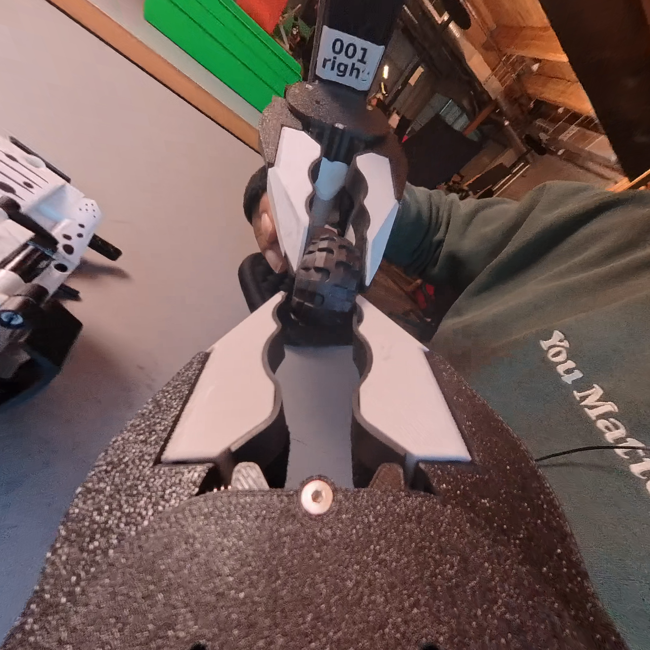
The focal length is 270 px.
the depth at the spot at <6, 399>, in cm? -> About 9.6cm.
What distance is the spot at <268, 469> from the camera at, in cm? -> The depth is 19.1cm.
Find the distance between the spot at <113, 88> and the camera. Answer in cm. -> About 35.8cm from the camera.
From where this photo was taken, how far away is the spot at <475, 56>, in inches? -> 177.1in.
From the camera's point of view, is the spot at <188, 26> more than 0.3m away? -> Yes.
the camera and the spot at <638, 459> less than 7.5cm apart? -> No.
